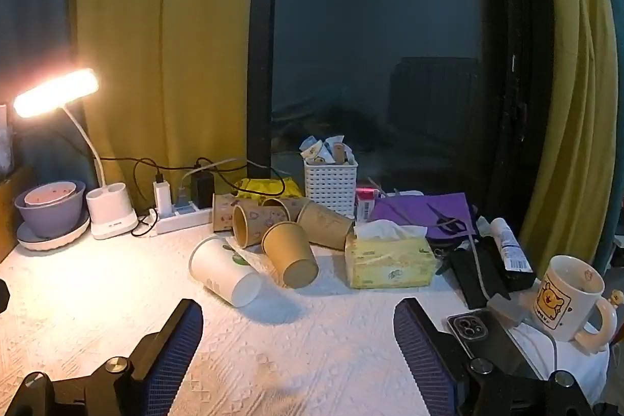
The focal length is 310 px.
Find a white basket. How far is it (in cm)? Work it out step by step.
Location: (328, 184)
Opposite edges: (305, 189), (354, 190)
Apparent span = √((354 - 305)² + (190 - 189)²) = 49 px
Physical span ≈ 9.6 cm
Depth = focal length · physical span / apparent span = 310 · 9.6 / 49 = 60.7 cm
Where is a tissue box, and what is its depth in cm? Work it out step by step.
Location: (376, 262)
Opposite edges: (391, 240), (391, 287)
Apparent span = 287 - 240 = 47 px
Physical span ≈ 6.6 cm
Depth = focal length · physical span / apparent span = 310 · 6.6 / 47 = 43.5 cm
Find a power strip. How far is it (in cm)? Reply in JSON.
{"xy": [184, 216], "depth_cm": 58.1}
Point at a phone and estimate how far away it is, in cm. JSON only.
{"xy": [478, 331], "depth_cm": 31.5}
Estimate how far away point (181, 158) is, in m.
0.598
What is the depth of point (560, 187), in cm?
72.2
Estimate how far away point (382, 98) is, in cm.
79.4
